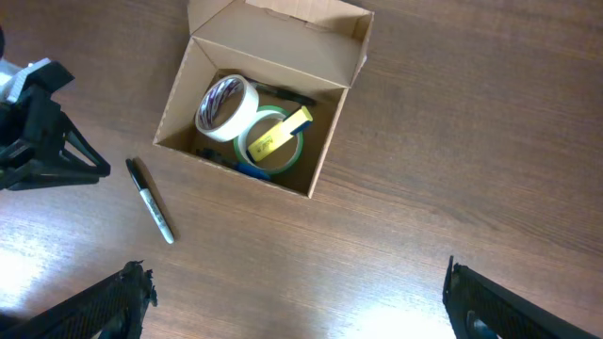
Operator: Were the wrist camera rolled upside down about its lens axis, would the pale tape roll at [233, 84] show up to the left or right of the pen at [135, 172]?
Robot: left
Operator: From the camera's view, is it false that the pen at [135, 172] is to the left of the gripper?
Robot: no
